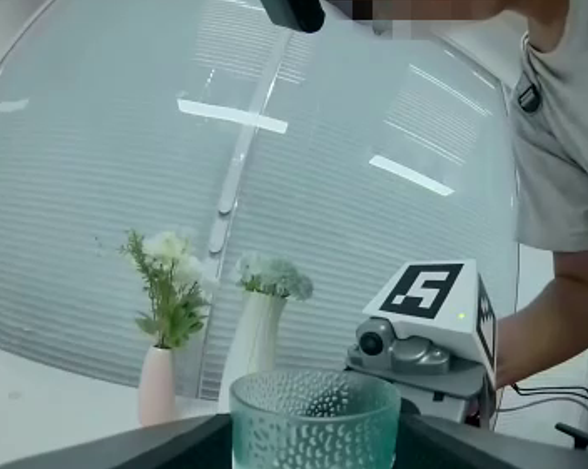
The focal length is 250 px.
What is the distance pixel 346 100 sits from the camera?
31.09 inches

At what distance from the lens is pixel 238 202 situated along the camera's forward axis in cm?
62.3

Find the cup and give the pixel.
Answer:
(313, 453)

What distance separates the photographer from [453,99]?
959 mm

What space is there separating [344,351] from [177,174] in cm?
60.6

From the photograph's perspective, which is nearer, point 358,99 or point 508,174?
point 358,99

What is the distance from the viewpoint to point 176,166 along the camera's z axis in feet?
2.03

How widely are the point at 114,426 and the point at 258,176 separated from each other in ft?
1.97

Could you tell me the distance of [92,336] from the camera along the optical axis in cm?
47.2

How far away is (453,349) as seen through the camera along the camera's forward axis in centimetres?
12.6

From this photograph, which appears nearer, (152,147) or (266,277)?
(266,277)

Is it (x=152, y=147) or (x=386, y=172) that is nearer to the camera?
(x=152, y=147)

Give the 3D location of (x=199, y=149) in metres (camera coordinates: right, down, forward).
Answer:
(-0.238, -0.222, 0.642)

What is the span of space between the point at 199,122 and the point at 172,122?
0.231ft

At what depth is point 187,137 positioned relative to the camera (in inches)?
25.35

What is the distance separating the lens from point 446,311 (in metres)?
0.13

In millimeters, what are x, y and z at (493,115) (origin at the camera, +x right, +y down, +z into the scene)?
(952, -650, 1032)

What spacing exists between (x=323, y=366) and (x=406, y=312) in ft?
1.57
